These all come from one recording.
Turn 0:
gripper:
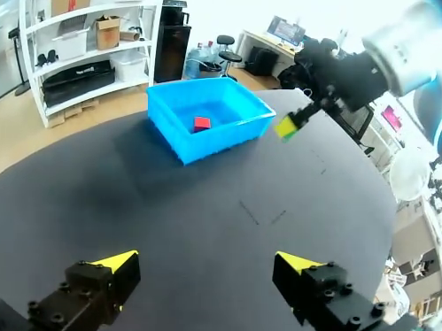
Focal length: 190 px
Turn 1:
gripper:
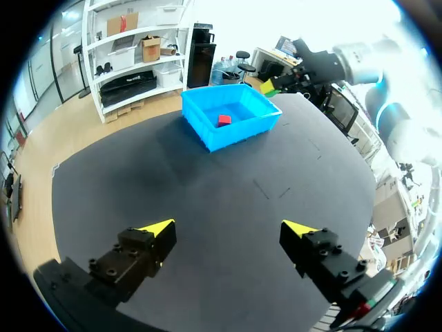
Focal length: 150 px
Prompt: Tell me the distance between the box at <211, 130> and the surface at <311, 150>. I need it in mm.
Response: 342 mm

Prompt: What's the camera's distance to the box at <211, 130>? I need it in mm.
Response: 269 mm

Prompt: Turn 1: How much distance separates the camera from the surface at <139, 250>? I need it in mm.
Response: 61 mm

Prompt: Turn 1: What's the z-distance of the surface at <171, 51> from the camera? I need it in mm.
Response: 1115 mm

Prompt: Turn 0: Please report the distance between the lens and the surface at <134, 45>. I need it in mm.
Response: 1206 mm

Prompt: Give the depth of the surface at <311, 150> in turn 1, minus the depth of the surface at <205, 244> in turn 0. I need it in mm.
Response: 174 mm

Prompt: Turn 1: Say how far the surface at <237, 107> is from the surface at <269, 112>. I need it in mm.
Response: 107 mm

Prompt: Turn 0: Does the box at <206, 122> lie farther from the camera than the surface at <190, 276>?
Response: yes

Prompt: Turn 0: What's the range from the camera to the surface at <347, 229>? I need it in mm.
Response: 335 mm

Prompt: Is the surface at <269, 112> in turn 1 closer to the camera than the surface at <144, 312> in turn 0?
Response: no

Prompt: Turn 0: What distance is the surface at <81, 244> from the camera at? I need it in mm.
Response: 186 mm

